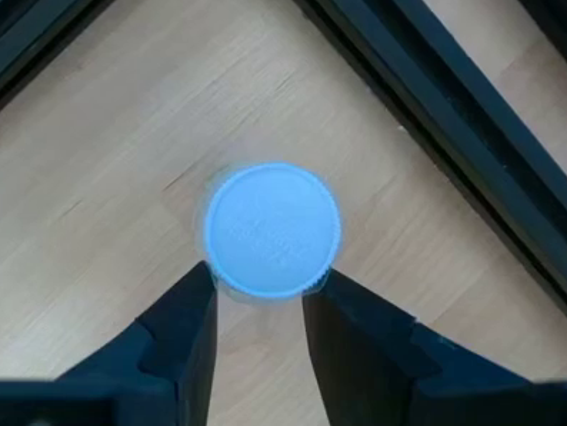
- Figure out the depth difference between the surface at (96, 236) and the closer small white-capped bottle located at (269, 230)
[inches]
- Approx. 2.1 inches
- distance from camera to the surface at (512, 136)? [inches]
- Approx. 5.4 inches
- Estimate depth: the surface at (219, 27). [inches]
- Approx. 5.4 inches
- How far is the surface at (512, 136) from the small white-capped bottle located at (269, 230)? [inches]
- Approx. 3.5 inches
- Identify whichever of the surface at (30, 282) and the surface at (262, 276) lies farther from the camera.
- The surface at (30, 282)
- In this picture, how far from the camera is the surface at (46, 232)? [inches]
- Approx. 5.3 inches
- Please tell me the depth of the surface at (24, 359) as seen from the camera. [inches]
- Approx. 5.5 inches
